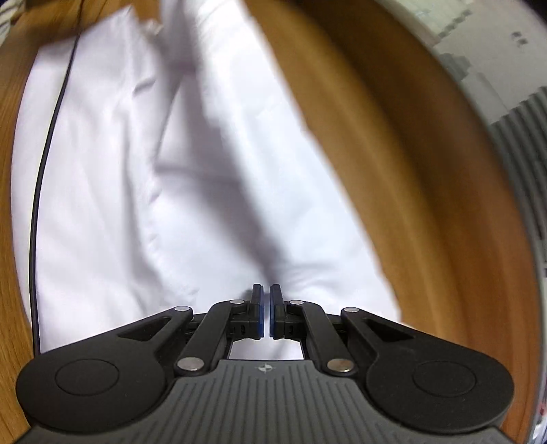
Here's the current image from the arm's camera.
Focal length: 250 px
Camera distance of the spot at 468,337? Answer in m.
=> 0.251
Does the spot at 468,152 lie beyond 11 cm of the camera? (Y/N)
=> Y
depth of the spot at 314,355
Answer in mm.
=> 64
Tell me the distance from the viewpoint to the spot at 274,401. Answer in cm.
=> 4.5
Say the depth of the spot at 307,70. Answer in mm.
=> 286
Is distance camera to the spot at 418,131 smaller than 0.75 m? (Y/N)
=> Y
